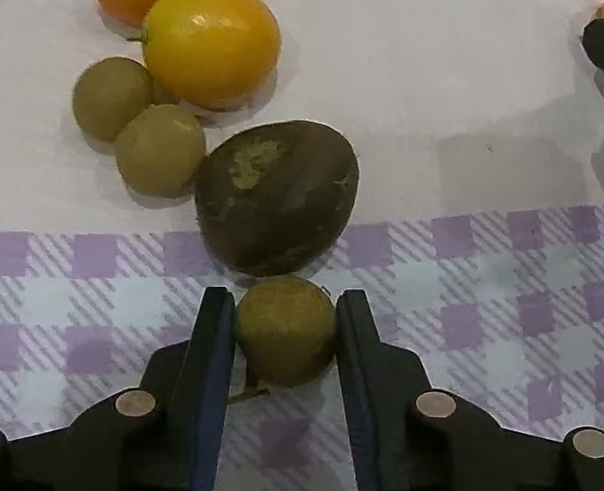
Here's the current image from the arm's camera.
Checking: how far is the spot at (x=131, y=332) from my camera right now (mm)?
around 130 millimeters

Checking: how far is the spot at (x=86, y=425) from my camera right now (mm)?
around 73 millimeters

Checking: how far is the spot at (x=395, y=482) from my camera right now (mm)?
around 70 millimeters

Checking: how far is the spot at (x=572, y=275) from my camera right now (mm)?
around 151 millimeters

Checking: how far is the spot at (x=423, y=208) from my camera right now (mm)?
around 151 millimeters

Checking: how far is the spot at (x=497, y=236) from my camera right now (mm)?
around 151 millimeters

